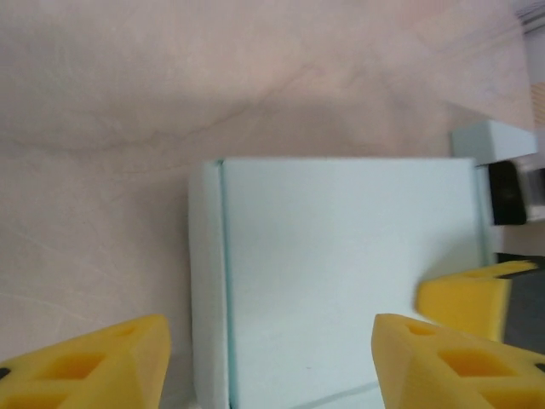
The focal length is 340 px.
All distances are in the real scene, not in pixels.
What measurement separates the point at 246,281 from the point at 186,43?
0.420ft

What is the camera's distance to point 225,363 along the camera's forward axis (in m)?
0.127

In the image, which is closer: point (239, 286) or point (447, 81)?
point (239, 286)

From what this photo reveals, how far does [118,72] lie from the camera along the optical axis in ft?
0.497

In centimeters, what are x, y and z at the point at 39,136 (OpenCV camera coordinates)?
(-8.9, -2.7, 13.0)

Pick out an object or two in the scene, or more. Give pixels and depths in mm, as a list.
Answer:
- paper box (341,256): 147 mm

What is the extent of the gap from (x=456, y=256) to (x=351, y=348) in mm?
78

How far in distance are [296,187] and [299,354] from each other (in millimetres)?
69

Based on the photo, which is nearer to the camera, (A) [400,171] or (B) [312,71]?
(A) [400,171]

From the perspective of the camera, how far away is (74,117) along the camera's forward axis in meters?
0.138

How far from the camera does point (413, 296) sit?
16.4 centimetres

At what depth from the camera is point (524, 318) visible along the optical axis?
150 millimetres

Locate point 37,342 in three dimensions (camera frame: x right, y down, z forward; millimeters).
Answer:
(-85, 51, 122)

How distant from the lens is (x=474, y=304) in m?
0.151

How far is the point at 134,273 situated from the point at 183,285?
0.079 feet

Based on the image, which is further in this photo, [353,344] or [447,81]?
[447,81]

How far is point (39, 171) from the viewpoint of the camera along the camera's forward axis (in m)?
0.128

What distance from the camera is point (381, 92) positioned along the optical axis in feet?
0.950
